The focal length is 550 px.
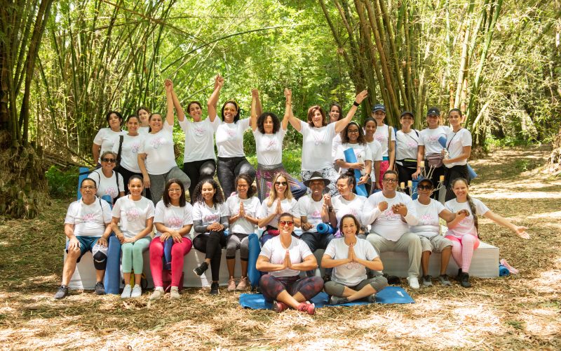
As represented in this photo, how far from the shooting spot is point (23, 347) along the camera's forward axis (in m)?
2.85

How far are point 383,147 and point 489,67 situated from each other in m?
5.55

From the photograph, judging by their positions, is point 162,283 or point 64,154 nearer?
point 162,283

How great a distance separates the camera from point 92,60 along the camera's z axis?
24.8 feet

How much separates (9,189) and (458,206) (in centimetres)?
463

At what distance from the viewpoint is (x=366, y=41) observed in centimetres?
615

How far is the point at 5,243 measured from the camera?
520 centimetres

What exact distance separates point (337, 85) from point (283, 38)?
2.62 m

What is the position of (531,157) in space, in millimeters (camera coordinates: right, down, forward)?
(5125, -366, 11219)

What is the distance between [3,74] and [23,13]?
2.68ft

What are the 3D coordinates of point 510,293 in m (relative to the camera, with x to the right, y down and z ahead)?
(1.54, 0.78, 3.66)

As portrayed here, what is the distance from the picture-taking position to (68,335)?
3014 millimetres

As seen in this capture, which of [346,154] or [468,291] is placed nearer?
[468,291]

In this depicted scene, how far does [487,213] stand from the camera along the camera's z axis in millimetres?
4090

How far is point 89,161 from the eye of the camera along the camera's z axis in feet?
26.6

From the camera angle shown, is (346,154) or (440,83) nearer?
(346,154)

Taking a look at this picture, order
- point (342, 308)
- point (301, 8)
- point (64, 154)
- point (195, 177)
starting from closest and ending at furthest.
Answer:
1. point (342, 308)
2. point (195, 177)
3. point (64, 154)
4. point (301, 8)

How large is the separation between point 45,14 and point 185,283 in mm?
3096

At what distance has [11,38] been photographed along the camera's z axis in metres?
5.57

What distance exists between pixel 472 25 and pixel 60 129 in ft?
20.7

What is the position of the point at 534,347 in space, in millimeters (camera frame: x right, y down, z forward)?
(1264, 858, 2736)

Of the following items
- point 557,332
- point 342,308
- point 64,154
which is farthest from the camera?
point 64,154

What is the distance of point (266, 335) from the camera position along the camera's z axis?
9.78 feet
